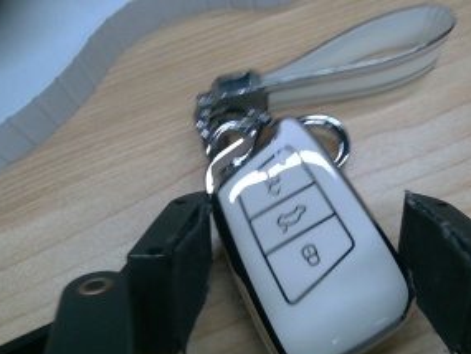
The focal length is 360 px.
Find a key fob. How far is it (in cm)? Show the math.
Position in the image: (318, 272)
Edges: (244, 163), (363, 350)
Span in pixels = sqrt((363 - 244)**2 + (350 - 163)**2) = 222 px
Physical span ~ 5.4 cm
Depth = focal length * physical span / span in pixels = 360 * 5.4 / 222 = 8.8 cm
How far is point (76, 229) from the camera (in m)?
0.113
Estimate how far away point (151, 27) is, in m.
0.146
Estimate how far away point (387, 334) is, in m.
0.087
